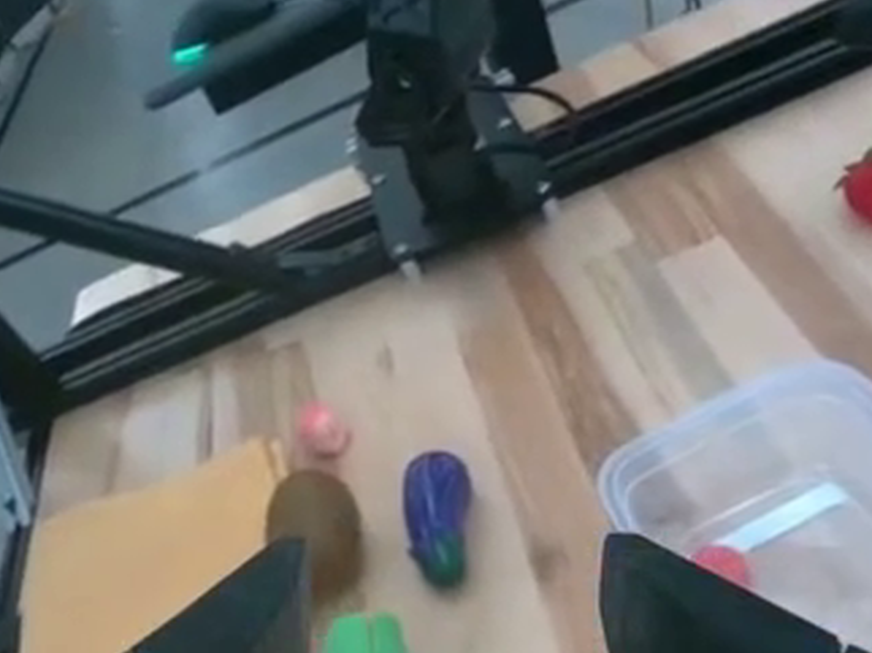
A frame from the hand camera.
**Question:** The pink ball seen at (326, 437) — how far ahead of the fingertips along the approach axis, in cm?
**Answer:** About 39.7 centimetres

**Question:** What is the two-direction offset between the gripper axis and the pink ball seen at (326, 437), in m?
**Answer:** Left 0.041 metres, down 0.142 metres

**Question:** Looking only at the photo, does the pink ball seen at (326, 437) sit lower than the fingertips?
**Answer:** No

